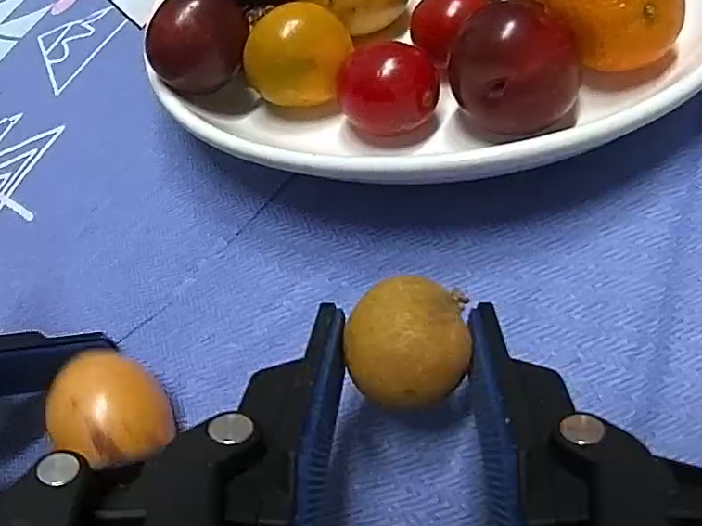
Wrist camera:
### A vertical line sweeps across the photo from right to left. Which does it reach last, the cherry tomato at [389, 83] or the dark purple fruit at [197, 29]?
the dark purple fruit

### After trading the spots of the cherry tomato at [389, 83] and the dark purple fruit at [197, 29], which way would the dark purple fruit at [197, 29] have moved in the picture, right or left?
right

